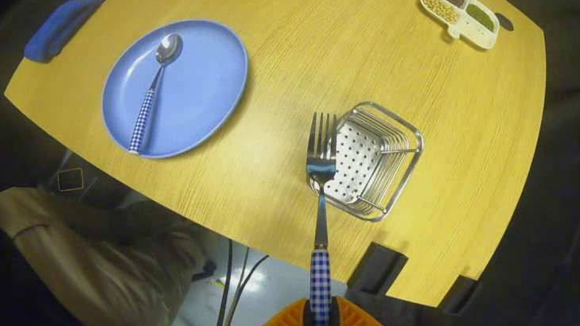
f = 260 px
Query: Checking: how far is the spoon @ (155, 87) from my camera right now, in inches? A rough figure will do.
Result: 11
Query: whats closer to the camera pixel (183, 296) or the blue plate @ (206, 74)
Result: blue plate @ (206, 74)
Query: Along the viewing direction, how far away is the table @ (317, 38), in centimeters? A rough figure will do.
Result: 32
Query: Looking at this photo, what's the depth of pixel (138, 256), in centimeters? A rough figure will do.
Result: 37
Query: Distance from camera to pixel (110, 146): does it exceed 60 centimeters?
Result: no
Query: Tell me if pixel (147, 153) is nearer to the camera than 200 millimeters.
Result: no
